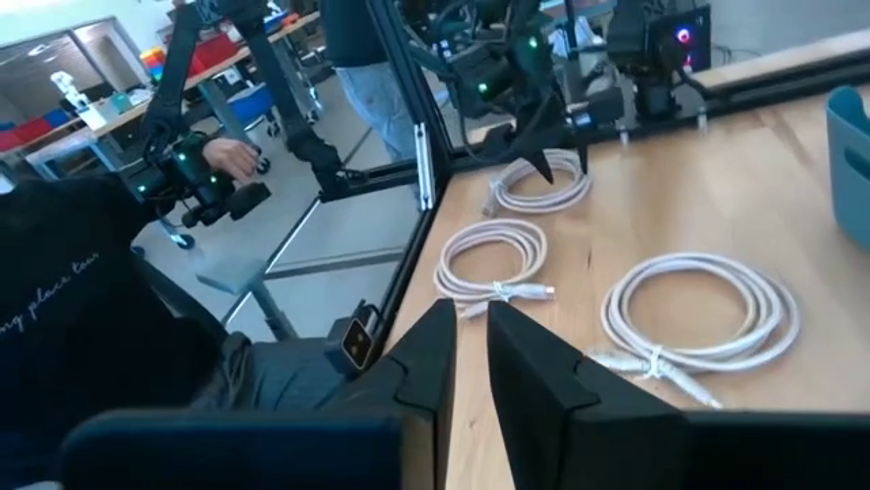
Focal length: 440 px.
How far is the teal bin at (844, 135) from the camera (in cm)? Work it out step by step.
Real span ≈ 13.5 cm
Opposite edges: (848, 87), (848, 236)
Apparent span = 236 − 87 = 149 px
Distance from the camera = focal length × real span / apparent span = 440 × 13.5 / 149 = 39.9 cm
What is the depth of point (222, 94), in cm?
361.1
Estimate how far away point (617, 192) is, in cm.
58.8
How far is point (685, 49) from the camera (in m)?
0.641
